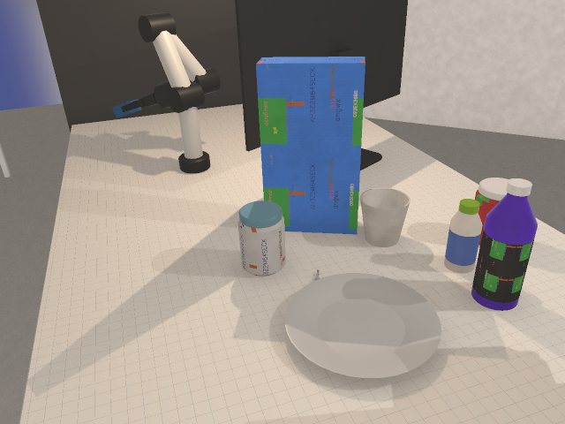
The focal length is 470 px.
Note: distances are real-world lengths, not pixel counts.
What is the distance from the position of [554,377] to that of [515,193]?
0.775 ft

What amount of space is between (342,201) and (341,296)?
0.207 metres

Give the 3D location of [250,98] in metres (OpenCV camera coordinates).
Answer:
(-0.064, -0.226, 0.940)

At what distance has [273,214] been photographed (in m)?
0.759

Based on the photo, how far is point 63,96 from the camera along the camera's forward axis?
1534 millimetres

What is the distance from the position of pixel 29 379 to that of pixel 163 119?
3.679ft

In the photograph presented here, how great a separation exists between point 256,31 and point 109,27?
2.648 ft

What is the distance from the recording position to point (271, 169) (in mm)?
863

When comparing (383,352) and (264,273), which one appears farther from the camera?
(264,273)

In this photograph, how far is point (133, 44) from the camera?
1.533m

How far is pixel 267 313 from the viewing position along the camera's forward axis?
0.713 m

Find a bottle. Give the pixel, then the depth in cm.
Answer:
(505, 249), 65.3 cm

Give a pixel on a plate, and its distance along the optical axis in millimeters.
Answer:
[363,325], 676 millimeters

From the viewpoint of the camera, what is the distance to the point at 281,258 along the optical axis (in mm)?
791

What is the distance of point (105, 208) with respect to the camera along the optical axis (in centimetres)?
103.3

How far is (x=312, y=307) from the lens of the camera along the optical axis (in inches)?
27.81

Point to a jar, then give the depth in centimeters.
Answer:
(261, 238), 75.3 centimeters

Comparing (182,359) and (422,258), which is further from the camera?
(422,258)

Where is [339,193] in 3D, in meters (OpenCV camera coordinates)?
(0.104, -0.035, 0.866)

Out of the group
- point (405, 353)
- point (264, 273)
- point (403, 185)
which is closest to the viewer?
point (405, 353)

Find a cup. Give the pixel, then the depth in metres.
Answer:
(382,220), 0.824 metres
